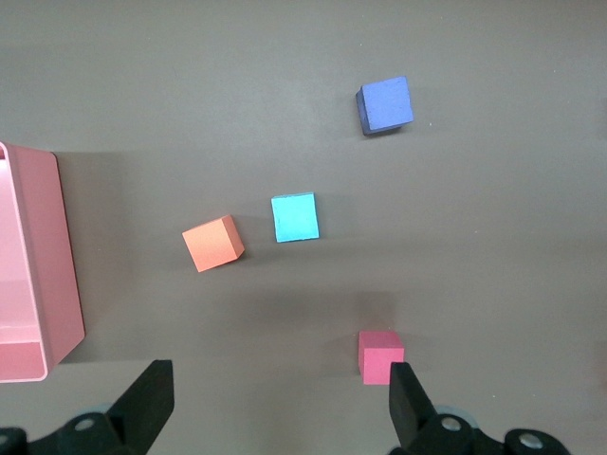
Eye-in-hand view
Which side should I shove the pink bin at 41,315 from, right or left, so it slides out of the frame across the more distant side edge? left
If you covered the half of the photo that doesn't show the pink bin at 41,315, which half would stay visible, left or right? left
